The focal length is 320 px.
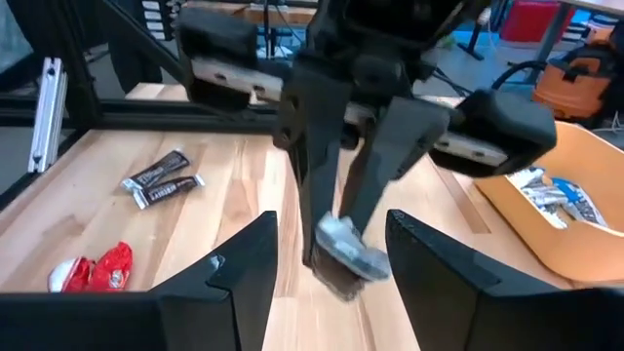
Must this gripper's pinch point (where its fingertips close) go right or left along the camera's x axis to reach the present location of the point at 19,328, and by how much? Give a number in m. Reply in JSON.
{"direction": "left", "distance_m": 0.043}

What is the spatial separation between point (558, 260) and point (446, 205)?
12.1cm

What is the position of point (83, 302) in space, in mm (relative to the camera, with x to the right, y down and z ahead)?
(-25, 14, 35)

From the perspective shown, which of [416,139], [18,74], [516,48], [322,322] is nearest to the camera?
[416,139]

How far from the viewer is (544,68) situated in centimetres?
258.0

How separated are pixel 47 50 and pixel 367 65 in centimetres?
47.4

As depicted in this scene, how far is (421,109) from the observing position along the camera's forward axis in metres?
0.14

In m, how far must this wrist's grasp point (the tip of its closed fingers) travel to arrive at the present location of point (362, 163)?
0.04

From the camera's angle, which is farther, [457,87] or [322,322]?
[457,87]

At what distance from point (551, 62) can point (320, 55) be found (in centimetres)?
309.2

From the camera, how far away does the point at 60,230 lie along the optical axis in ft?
1.05

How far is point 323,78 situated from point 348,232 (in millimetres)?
65

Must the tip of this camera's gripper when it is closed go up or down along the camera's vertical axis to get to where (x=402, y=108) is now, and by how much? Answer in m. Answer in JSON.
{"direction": "up", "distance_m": 0.046}

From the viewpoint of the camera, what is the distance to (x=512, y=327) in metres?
0.05

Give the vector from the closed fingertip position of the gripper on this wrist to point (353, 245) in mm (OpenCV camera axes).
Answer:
(4, 6, 0)

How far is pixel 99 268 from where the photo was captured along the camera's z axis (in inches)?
10.54

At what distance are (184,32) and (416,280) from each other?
0.13 meters

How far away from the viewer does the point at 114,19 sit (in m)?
0.39

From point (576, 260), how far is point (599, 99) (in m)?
2.85

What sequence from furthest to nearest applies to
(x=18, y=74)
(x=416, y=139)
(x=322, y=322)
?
(x=18, y=74)
(x=322, y=322)
(x=416, y=139)

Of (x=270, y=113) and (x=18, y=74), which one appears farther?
(x=18, y=74)

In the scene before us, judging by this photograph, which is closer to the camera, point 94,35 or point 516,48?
point 94,35

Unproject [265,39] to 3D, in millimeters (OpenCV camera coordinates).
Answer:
(-203, -593, 1403)

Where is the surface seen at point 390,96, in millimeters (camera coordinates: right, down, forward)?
(38, -37, 153)

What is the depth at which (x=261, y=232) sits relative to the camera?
8.6 centimetres

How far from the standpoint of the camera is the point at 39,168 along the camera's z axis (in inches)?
15.49

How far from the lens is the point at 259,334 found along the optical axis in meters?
0.08
